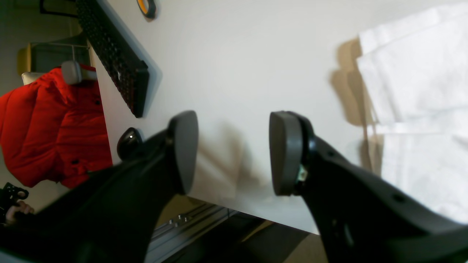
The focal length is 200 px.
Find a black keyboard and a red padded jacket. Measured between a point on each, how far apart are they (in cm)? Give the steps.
Black keyboard: pixel (113, 54), depth ≈ 42.5 cm
Red padded jacket: pixel (55, 124), depth ≈ 90.8 cm
Difference across the image ≈ 59.1 cm
Depth difference = 90.8 - 42.5 = 48.3 cm
Total distance = √(difference across the image² + depth difference²) = √(59.1² + 48.3²) = 76.3 cm
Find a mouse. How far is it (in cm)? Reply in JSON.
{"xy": [128, 138], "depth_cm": 47.4}
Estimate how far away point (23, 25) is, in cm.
216.4
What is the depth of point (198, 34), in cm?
29.7
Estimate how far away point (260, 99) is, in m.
0.244
